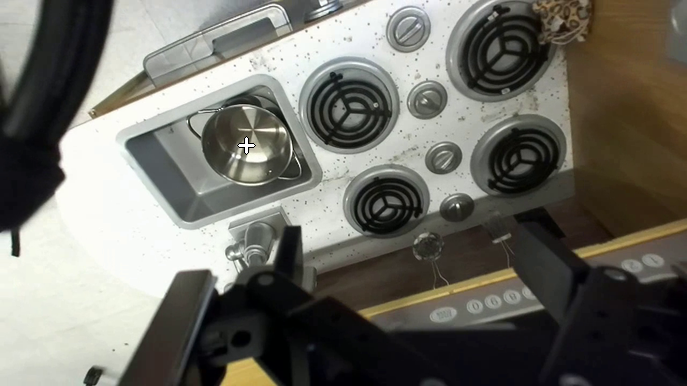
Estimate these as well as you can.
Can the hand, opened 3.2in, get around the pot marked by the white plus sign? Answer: no
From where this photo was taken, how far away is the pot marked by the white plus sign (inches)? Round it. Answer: 23in
